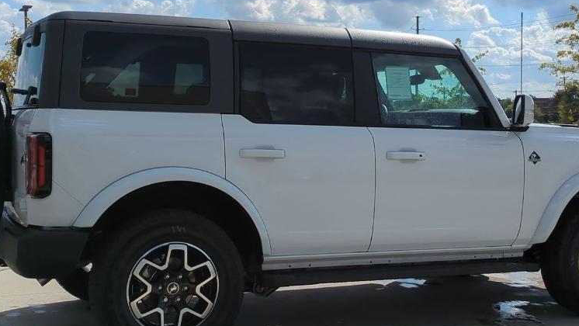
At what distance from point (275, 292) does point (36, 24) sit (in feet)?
10.4

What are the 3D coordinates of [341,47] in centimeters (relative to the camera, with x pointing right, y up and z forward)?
(36, 78, 489)

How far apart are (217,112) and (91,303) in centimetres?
135

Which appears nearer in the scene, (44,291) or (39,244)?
(39,244)

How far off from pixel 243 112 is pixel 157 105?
0.53 metres

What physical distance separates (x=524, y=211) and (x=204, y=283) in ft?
7.90

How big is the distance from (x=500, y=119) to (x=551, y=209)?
2.54ft

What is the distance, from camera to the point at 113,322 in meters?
4.17

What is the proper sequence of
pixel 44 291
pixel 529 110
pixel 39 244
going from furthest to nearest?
pixel 44 291 > pixel 529 110 > pixel 39 244

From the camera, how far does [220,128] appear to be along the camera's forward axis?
14.5ft

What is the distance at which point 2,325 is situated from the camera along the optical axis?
5160 mm

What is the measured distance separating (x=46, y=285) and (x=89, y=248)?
233 centimetres

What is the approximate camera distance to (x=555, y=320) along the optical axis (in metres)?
5.44

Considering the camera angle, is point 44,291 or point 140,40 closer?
point 140,40

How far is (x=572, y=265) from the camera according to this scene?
210 inches

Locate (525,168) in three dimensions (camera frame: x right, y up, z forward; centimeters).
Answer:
(172, -4, 520)

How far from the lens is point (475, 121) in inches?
204

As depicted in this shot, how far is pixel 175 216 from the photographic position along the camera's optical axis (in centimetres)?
430

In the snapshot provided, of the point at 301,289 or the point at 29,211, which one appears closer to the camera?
the point at 29,211

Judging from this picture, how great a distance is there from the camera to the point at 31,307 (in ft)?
18.6

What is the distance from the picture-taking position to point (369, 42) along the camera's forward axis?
16.3 feet

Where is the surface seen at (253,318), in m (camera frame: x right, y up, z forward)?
(-0.28, -1.19, 5.52)

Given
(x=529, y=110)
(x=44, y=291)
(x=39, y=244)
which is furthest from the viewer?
(x=44, y=291)
